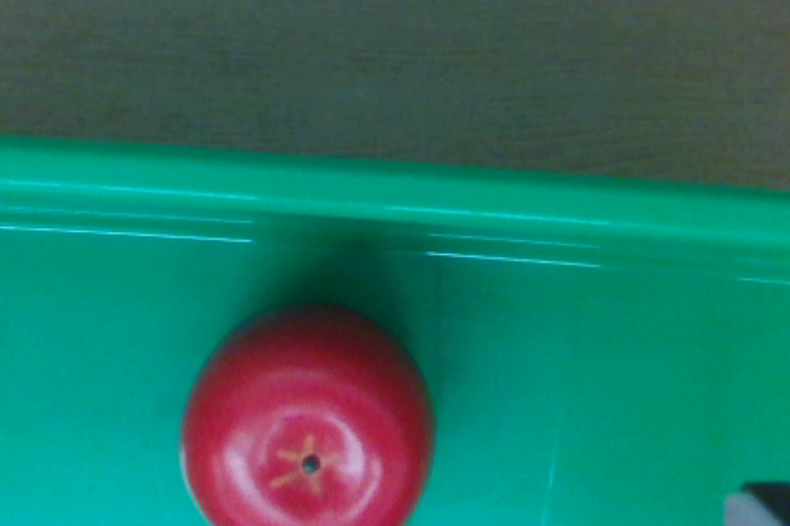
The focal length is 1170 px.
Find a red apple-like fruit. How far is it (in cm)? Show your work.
Position in the image: (309, 425)
Endpoints: (185, 422), (432, 422)
Size in pixels = 432 - 185 = 247 px
True size ≈ 7.2 cm
Distance = focal length · true size / size in pixels = 1170 · 7.2 / 247 = 34.1 cm
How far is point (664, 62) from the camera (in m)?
0.40
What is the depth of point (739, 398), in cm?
39.8
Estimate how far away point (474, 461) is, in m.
0.40
